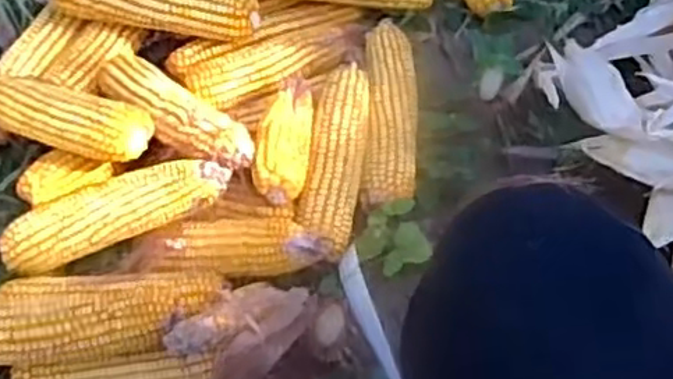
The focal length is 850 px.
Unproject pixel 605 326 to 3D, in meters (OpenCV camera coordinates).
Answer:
(0.127, 0.065, 0.393)

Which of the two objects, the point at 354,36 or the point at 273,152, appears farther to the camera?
the point at 354,36

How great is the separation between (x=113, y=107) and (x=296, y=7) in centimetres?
23.8

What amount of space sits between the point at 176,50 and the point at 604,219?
1.925ft

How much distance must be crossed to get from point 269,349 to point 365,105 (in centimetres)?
25.0

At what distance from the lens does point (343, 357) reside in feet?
2.334

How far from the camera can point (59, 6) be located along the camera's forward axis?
875mm

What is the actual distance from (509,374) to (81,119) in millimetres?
517

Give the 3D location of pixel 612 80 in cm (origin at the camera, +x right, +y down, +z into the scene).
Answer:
(26.3, -10.4, 78.3)

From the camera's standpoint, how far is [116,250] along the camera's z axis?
0.790 metres

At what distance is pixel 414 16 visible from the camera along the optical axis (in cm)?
92.7

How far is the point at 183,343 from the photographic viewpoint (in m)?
0.691

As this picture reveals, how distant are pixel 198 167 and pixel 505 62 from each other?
297mm

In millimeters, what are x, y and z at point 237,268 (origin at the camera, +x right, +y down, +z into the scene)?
(-83, 67, 750)

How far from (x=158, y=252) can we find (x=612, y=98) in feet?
1.407

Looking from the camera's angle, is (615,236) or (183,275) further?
(183,275)

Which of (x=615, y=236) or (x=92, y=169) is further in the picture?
(x=92, y=169)

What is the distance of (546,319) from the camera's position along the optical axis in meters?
0.390

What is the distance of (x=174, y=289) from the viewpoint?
28.99 inches

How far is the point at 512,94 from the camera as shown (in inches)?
32.56

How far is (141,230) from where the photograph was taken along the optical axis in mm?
772

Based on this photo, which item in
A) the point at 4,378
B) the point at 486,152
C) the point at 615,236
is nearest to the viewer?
the point at 615,236

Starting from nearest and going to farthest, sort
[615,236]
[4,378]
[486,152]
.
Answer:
1. [615,236]
2. [4,378]
3. [486,152]
